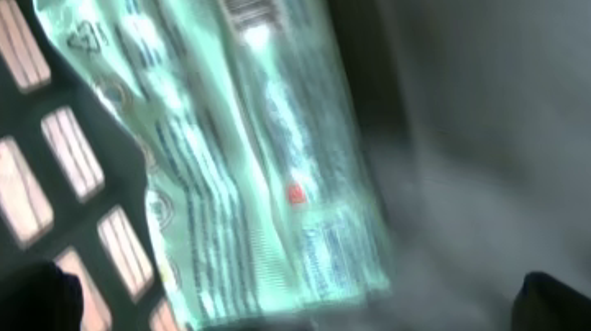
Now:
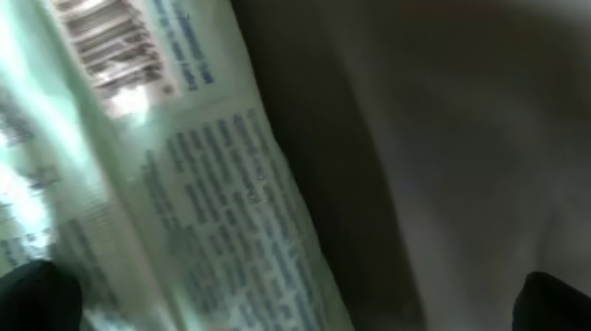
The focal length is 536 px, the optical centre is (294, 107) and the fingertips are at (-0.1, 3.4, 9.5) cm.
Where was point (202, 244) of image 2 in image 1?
[291, 127]
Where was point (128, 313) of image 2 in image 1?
[233, 173]
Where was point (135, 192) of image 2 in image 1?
[250, 92]
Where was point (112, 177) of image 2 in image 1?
[235, 82]
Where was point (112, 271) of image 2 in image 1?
[227, 143]
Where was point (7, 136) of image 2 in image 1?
[169, 52]
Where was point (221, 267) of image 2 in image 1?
[301, 142]
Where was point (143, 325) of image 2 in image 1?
[242, 181]
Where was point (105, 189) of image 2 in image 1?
[230, 89]
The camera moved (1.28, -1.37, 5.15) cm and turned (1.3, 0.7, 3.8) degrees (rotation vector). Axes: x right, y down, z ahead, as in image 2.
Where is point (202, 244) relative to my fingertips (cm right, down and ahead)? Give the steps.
Match in image 1: (291, 127)
Lens distortion: small
With the camera's turn undone = (291, 127) rotated by (-1.3, -0.7, -3.8) degrees = (286, 140)
Shift in y = 140 - 244 = -104 px
Pixels from centre = 140 - 107 = 33 px
Depth = (focal length * move down - pixels from centre * move ahead) / shift = (536 * (-1.37) - 33 * 5.15) / (-104) = (-734.32 - 169.95) / (-104) = -904.27 / (-104) = 8.7 cm
Right of the camera = (x - centre x) * depth / focal length = (202 - 294) * 8.7 / 536 = -1.5 cm
Down from the camera = (y - centre y) * depth / focal length = (244 - 107) * 8.7 / 536 = 2.2 cm
Offset = (right, down, depth) - fingertips = (-1.5, 2.2, 8.7) - (-0.1, 3.4, 9.5) = (-1.4, -1.2, -0.8) cm
Between the fingers? maybe
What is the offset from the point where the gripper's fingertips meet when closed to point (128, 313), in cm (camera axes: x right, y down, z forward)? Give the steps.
Match in image 1: (233, 173)
Lens distortion: small
With the camera's turn undone = (233, 173) rotated by (-1.3, -0.7, -3.8) degrees = (231, 190)
Shift in y = 190 - 313 = -123 px
Pixels from centre = 190 - 107 = 83 px
Depth = (focal length * move down - pixels from centre * move ahead) / shift = (536 * (-1.37) - 83 * 5.15) / (-123) = (-734.32 - 427.45) / (-123) = -1161.77 / (-123) = 9.4 cm
Right of the camera = (x - centre x) * depth / focal length = (128 - 294) * 9.4 / 536 = -2.9 cm
Down from the camera = (y - centre y) * depth / focal length = (313 - 107) * 9.4 / 536 = 3.6 cm
Offset = (right, down, depth) - fingertips = (-2.9, 3.6, 9.4) - (-0.1, 3.4, 9.5) = (-2.8, 0.2, -0.1) cm
Between the fingers? maybe
